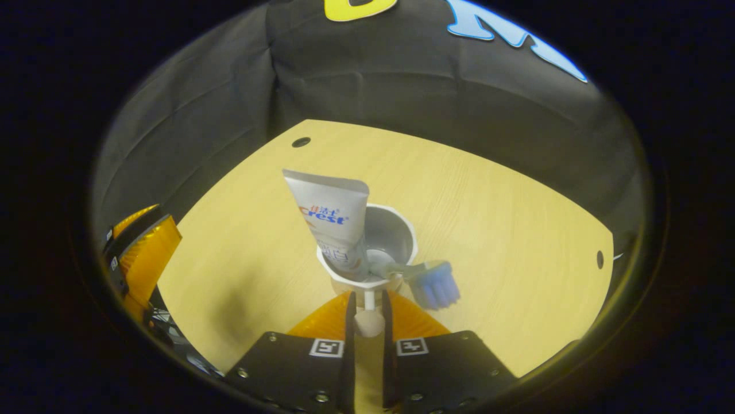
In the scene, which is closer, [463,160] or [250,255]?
[250,255]

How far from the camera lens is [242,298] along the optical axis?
0.208 metres

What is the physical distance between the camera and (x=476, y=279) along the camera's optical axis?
0.196 m

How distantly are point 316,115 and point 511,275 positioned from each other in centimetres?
75.3

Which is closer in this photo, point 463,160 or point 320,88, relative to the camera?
point 463,160

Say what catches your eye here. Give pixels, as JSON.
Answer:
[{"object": "toothpaste", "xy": [333, 221]}]

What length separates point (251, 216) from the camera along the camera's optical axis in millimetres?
287

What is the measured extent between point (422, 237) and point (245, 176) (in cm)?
39.1

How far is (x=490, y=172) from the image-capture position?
0.295 meters

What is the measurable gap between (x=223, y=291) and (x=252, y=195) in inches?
8.15

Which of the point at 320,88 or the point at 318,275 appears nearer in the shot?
the point at 318,275

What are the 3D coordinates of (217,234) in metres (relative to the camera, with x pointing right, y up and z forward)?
(-0.264, -0.020, 0.272)

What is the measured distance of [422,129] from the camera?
412 mm

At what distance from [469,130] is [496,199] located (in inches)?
8.33

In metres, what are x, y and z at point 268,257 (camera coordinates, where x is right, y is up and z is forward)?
(-0.132, -0.052, 0.241)

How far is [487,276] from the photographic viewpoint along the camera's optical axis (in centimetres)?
19.4

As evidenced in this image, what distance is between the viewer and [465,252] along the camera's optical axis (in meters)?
0.219

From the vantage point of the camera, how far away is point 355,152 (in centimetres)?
35.4
